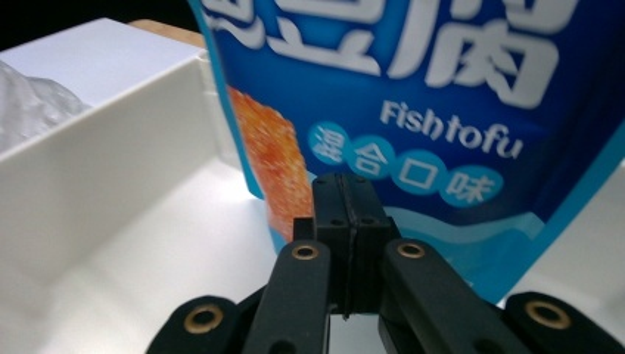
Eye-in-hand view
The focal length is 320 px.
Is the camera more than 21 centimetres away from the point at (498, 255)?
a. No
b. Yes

a

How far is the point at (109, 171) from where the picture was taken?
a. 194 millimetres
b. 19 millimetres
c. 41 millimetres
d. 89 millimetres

a

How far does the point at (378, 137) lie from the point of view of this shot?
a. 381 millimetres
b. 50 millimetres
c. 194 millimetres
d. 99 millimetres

d

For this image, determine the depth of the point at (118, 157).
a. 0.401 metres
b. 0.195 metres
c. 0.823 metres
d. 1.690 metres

b

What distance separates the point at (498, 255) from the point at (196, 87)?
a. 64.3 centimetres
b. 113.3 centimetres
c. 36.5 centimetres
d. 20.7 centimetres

d

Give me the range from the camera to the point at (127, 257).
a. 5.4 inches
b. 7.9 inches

b

